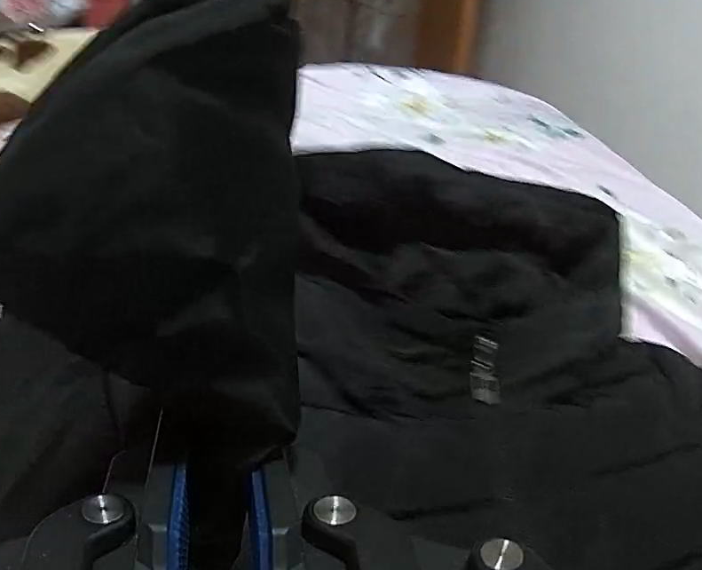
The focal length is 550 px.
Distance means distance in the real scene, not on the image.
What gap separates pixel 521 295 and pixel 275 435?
0.34m

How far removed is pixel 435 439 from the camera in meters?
0.31

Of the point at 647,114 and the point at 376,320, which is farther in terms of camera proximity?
the point at 647,114

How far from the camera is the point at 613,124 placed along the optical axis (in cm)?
167.5

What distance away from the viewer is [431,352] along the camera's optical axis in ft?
1.17

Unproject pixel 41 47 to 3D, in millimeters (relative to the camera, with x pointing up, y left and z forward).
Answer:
(391, 486, 721)

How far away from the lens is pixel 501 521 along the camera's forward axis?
0.915 feet

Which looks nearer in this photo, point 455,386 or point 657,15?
point 455,386

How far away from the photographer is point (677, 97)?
1.37 m

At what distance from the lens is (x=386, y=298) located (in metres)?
0.37

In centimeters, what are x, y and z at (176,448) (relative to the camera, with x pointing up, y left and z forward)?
(-2.9, 3.0, 9.0)

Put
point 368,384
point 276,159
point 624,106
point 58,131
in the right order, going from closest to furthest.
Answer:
point 58,131 < point 276,159 < point 368,384 < point 624,106

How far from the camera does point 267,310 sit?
0.09 m

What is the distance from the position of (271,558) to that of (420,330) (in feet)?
0.97

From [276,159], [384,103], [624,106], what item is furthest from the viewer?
[624,106]

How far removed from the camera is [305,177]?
42.6cm

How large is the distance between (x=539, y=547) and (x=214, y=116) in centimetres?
28.5

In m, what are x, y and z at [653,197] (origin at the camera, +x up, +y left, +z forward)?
(0.113, -0.436, 0.683)

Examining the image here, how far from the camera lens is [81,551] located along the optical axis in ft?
0.20

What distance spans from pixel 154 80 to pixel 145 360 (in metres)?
0.04

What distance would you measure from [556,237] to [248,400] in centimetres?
41.4

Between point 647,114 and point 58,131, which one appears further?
point 647,114

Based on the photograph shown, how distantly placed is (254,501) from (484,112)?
992 mm
